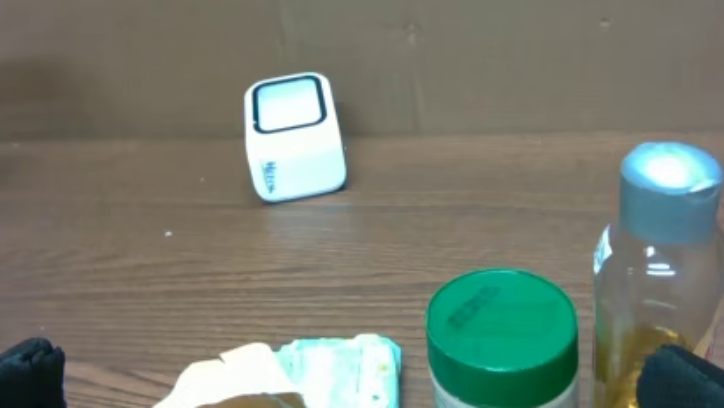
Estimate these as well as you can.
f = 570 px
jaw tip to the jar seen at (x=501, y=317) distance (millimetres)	165
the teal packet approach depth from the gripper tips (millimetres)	159
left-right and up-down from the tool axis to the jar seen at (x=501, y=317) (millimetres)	right by 56; down by 92
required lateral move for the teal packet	left
